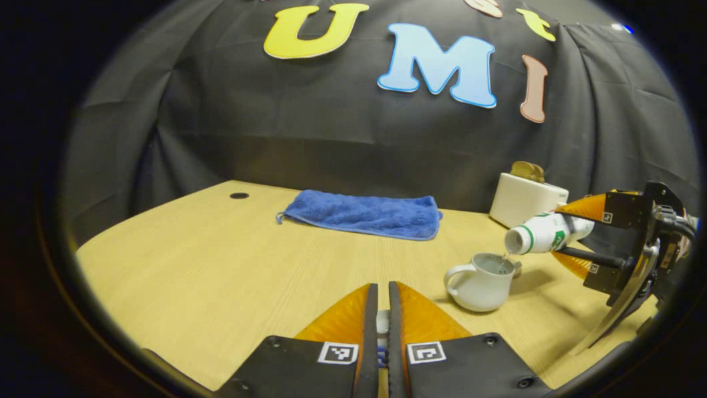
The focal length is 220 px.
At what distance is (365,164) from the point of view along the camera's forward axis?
2.126 ft

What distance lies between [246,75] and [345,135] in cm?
45.4

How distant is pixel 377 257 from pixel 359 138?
0.419 meters

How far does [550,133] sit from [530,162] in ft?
0.622

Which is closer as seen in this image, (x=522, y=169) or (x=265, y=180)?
(x=522, y=169)

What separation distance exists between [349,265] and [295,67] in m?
0.680

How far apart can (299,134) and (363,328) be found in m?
0.649

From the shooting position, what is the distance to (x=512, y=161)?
1.906ft

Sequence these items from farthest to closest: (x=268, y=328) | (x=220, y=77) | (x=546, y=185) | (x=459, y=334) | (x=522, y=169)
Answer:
(x=220, y=77) → (x=522, y=169) → (x=546, y=185) → (x=268, y=328) → (x=459, y=334)

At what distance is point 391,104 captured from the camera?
582mm

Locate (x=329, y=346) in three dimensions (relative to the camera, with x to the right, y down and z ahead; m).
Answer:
(-0.012, 0.068, 0.066)

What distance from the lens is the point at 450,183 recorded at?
2.075ft

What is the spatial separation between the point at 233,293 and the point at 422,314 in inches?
9.43

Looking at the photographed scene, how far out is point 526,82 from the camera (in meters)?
0.472

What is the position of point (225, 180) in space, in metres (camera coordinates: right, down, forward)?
(-0.502, -0.073, 0.715)

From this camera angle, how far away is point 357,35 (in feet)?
1.704

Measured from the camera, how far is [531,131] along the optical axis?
53.5cm

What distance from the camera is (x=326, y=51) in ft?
1.679

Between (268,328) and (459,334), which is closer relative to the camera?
(459,334)

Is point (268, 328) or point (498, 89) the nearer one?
point (268, 328)

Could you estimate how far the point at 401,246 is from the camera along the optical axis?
406 mm

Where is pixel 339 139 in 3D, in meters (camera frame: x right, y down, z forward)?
(-0.045, -0.207, 0.630)

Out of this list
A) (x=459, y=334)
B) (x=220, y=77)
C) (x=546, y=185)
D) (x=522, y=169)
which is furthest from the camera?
(x=220, y=77)
